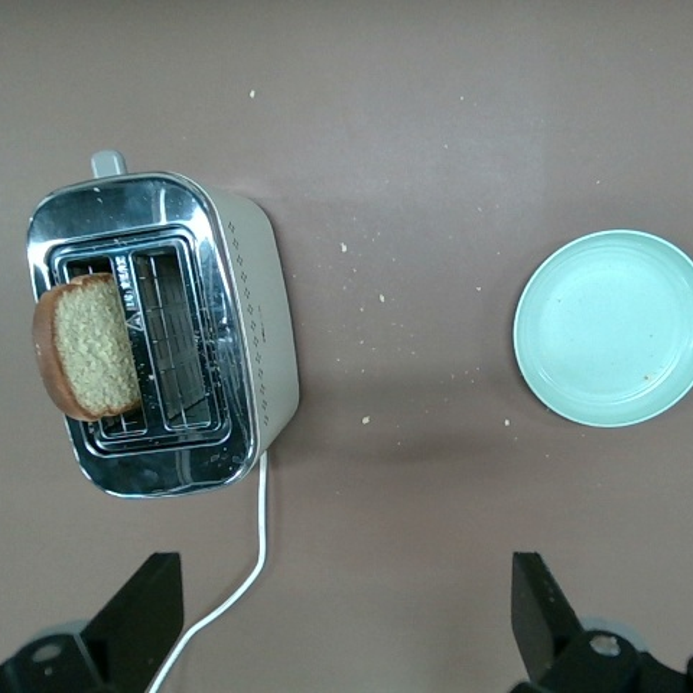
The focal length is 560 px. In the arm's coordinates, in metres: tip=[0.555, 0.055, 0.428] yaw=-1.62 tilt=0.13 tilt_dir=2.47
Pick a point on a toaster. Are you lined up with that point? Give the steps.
Toaster: pixel (257, 331)
Going straight down, the gripper lands at: (405, 333)
Gap right in the image ~ -0.114 m
Gap up in the image ~ 0.024 m
Image right, in the arm's axes = (cos(yaw), sin(yaw)) = (cos(-1.62), sin(-1.62)) = (-0.049, -0.999)
Image up, in the arm's axes = (-sin(yaw), cos(yaw)) = (0.999, -0.049)
Move = gap right * image right + gap up * image up = -0.114 * (-0.049, -0.999) + 0.024 * (0.999, -0.049) = (0.030, 0.113) m
New position = tip + move = (0.555, 0.055) + (0.030, 0.113) = (0.585, 0.168) m
Length of the move = sqrt(0.030**2 + 0.113**2) = 0.117 m
Lined up (within 0.02 m)? 0.117 >= 0.02, so no
